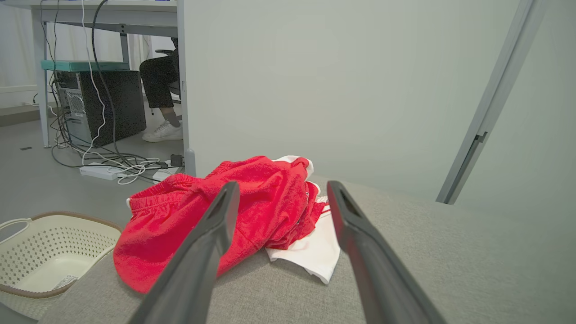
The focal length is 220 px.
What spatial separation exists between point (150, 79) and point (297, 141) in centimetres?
136.7

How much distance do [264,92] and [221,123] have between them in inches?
8.44

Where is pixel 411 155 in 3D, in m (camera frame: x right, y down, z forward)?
(0.405, -0.054, 0.718)

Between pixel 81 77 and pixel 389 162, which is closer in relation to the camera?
pixel 389 162

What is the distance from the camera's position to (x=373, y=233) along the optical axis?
7.1 cm

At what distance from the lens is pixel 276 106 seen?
2.507 ft

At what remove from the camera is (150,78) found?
1.54 meters

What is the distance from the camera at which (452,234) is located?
0.35 metres

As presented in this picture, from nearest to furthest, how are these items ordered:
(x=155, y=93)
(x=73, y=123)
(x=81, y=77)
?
(x=81, y=77) → (x=73, y=123) → (x=155, y=93)

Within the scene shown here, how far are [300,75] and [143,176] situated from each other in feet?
3.31

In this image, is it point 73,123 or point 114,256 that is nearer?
point 114,256

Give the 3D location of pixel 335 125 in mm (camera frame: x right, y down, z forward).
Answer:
(160, -155, 741)

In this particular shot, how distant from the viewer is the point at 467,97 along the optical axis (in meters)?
0.62

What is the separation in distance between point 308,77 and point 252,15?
253mm

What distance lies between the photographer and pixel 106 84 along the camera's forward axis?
1289mm

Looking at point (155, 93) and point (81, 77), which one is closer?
point (81, 77)

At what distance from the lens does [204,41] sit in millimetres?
737

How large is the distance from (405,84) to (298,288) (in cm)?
65.5

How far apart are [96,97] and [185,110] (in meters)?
0.86

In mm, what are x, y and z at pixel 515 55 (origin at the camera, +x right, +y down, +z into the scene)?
(617, -315, 560)

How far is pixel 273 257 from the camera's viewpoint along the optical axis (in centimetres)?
25.4

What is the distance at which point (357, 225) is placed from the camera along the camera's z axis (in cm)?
7.5

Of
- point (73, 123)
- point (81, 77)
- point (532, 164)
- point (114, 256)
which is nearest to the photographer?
point (114, 256)
